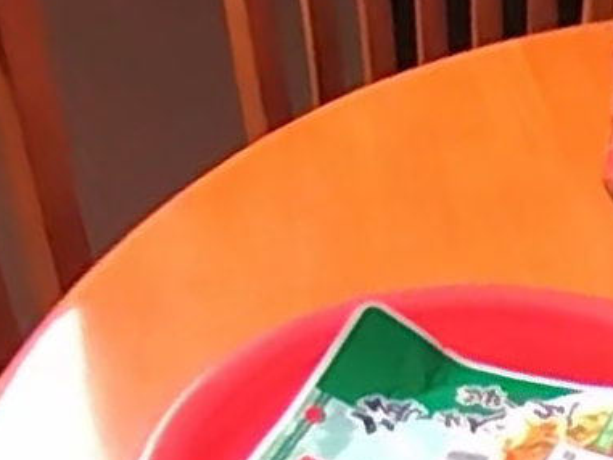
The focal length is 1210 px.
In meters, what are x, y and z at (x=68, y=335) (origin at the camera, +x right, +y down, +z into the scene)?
(-0.121, 0.055, 0.650)

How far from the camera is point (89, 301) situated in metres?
0.661

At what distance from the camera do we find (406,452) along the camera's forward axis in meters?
0.421

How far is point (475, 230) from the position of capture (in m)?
0.758

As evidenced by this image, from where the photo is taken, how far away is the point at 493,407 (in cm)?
44.7

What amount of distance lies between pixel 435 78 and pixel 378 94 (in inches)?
2.01

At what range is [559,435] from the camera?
1.386 feet

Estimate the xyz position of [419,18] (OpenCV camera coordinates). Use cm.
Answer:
(12.1, -22.4, 130.2)

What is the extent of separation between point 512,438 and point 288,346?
95 millimetres

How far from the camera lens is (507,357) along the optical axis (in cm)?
46.9

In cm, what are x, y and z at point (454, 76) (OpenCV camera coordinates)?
(10.8, -11.1, 88.3)

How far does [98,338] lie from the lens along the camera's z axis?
65.7 centimetres

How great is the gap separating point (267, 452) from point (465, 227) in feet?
1.173

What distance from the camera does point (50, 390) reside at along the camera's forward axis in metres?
0.662

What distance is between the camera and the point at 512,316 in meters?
0.479

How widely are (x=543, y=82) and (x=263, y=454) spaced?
0.489 metres
